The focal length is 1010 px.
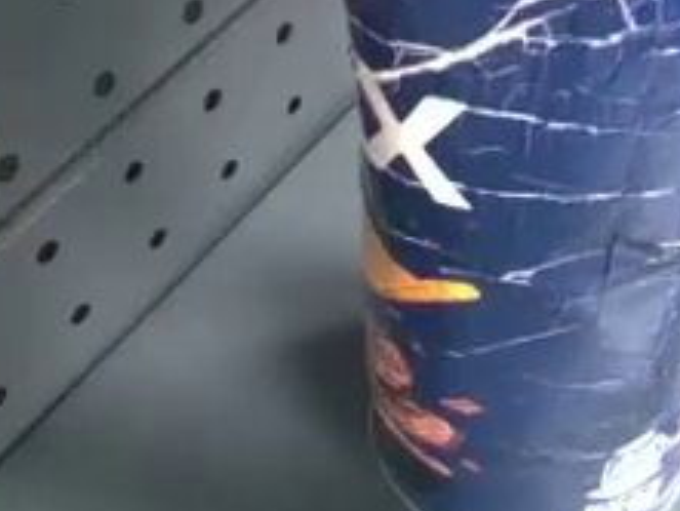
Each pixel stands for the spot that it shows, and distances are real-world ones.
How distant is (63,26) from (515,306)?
0.306 ft

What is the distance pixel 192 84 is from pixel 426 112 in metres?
0.108

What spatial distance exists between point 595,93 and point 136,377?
0.482ft

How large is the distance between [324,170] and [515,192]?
0.475 feet

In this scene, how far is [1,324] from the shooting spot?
0.193 metres

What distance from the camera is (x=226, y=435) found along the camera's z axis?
0.702 ft

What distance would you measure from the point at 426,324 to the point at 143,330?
10.6 centimetres

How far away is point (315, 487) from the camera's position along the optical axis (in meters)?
0.208

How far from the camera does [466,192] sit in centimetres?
11.6

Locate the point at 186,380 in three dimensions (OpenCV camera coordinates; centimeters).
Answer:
(-3.4, 2.7, 22.2)

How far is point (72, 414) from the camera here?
0.217 meters

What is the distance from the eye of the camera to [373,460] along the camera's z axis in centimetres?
21.1

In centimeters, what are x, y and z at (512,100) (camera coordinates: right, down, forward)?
(1.7, -1.6, 10.3)

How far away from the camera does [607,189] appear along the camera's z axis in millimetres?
110

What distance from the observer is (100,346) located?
0.222 m

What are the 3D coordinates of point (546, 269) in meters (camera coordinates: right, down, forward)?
(0.024, 0.002, 0.121)

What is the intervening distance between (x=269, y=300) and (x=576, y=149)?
13.5cm

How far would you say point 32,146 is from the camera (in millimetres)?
178
